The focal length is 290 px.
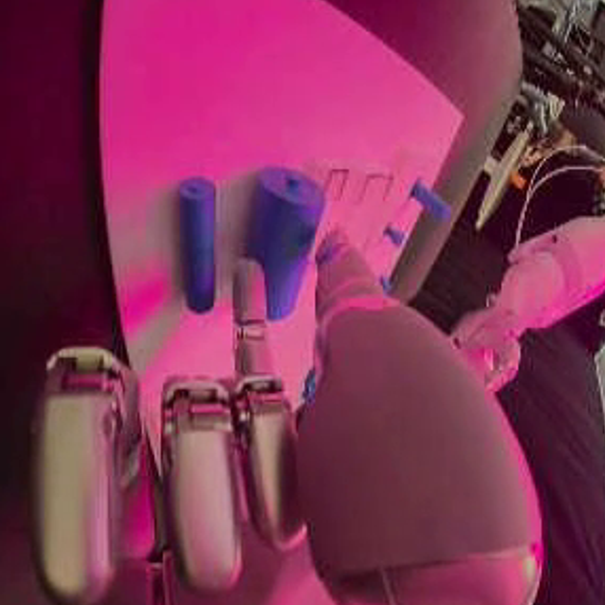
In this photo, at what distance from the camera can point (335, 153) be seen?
17.1cm

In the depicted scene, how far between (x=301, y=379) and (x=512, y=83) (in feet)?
2.071

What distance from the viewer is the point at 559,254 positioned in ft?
1.176

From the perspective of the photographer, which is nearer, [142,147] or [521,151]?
[142,147]

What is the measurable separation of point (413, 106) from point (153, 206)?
0.685ft

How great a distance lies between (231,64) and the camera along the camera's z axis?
0.096 m

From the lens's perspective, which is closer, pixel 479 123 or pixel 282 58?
pixel 282 58

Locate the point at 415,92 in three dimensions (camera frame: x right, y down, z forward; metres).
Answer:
(0.089, -0.139, 0.201)

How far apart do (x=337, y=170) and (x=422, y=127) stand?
13.9 centimetres

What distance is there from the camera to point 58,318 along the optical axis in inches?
3.58

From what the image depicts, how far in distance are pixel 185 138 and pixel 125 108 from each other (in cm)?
2.6

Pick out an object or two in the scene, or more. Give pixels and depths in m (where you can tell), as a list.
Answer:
- thick blue cylinder (284, 240)
- thin blue bar (197, 240): 0.108 m

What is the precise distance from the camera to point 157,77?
0.079 m

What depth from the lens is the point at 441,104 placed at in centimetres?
24.6

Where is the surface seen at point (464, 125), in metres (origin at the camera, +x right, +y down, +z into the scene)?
(0.220, -0.202, 0.334)

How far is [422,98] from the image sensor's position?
21.3 cm

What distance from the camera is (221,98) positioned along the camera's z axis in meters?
0.101

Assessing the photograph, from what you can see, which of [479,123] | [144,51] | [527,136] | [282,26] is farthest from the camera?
[527,136]
